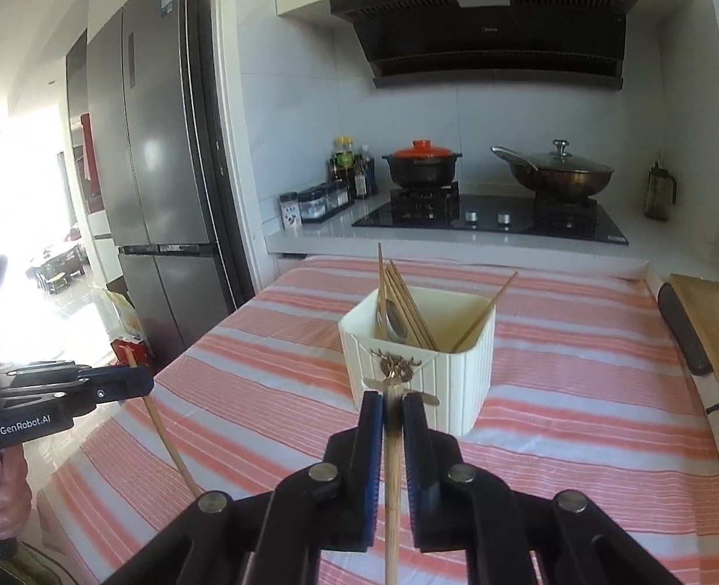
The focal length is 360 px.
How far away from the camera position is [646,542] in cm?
19.2

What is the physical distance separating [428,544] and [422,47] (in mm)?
1277

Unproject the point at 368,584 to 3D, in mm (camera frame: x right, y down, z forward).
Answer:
(2, 255, 239)

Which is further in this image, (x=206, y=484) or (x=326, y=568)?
(x=206, y=484)

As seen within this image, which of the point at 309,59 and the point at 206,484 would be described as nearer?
the point at 206,484

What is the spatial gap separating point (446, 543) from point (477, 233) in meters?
0.852

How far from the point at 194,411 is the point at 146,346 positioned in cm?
157.9

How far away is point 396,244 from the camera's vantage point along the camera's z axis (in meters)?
0.864

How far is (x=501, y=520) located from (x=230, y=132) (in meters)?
1.009

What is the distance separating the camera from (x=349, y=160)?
50.94 inches

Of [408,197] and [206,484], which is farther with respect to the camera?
[408,197]

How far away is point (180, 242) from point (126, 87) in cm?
67.6

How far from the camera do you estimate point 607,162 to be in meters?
0.989

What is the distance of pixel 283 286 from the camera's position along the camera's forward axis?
829 millimetres

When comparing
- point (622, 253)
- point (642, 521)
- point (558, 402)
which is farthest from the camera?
point (622, 253)

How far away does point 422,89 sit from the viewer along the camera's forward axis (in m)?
1.186

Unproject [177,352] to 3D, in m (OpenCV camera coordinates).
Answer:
(-0.884, 0.279, 1.556)

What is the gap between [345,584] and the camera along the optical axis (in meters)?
0.241

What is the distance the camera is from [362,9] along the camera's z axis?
83.4 cm

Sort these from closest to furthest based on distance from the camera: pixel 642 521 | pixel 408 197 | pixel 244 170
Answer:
1. pixel 642 521
2. pixel 244 170
3. pixel 408 197

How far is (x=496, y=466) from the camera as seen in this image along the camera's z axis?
334 mm

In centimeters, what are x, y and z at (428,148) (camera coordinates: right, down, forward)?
(20.4, -44.3, 102.7)

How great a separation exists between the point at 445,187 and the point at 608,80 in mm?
690
